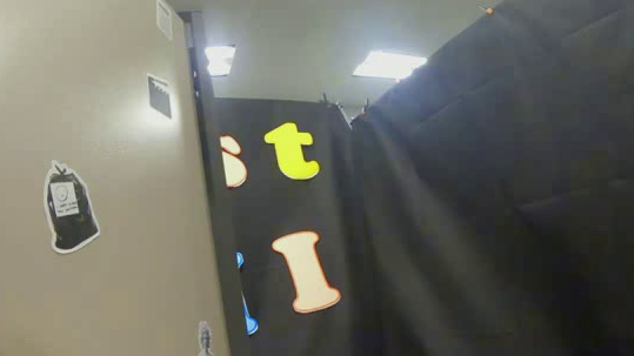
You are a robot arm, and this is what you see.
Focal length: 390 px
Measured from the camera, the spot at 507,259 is 0.90 metres away.
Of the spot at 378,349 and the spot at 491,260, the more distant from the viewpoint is the spot at 378,349.
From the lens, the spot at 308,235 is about 1.40 metres away.
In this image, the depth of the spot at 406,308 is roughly 1.18 metres.
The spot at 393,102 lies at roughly 1.46 metres from the camera.
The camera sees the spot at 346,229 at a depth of 1.47 metres.
